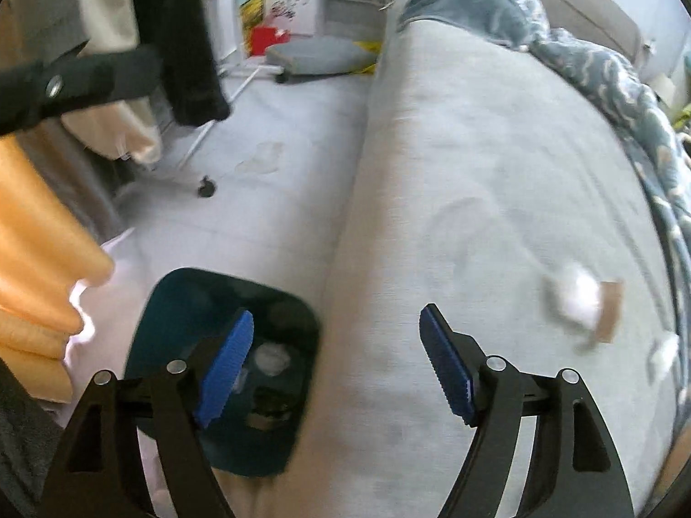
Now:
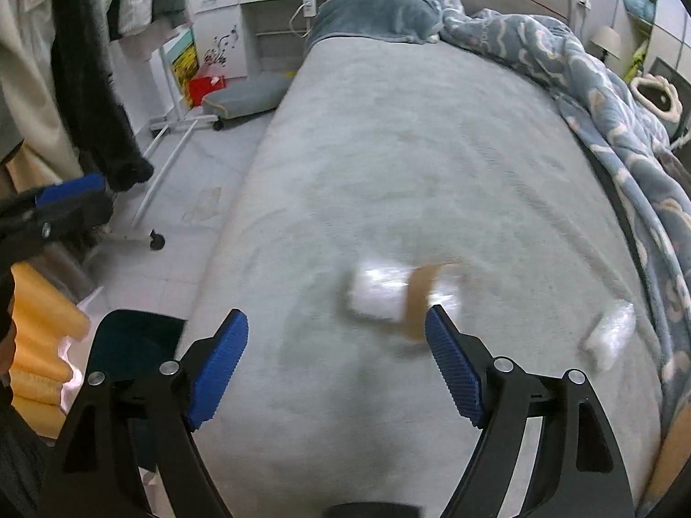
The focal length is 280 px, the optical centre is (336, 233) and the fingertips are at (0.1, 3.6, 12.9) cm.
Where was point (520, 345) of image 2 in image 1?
[624, 352]
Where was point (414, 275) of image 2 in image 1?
[603, 288]
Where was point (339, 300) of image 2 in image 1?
[544, 302]
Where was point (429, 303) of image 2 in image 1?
[619, 315]
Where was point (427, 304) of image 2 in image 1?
[617, 315]
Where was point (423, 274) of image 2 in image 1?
[611, 289]
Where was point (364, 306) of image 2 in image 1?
[576, 311]
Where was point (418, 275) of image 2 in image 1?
[608, 290]
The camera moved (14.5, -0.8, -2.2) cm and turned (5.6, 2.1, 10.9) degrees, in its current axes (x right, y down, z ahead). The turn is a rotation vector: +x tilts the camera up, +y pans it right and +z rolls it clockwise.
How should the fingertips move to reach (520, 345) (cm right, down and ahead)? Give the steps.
Same point in image 1: (624, 352)
Lens distortion: too large to triangulate
Estimated depth ≈ 15.0 cm
Right of the camera ≈ 12.6 cm
Down from the camera ≈ 7.6 cm
Offset = (right, down, depth) - fingertips = (12.6, 7.6, 15.0) - (0.1, 3.6, 12.9) = (12.5, 4.0, 2.1) cm
Between the fingers? no
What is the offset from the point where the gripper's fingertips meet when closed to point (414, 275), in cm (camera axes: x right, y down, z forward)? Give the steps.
Same point in image 1: (603, 288)
Lens distortion: too large to triangulate
Estimated depth ≈ 15.0 cm
Right of the camera = (x - centre x) × depth / focal length = (414 - 336) × 15.0 / 280 = 4.2 cm
Down from the camera = (y - centre y) × depth / focal length = (275 - 233) × 15.0 / 280 = 2.2 cm
Offset = (right, down, depth) - fingertips = (4.2, 2.2, 15.0) - (0.1, 3.6, 12.9) = (4.1, -1.4, 2.1) cm
Between the fingers? no
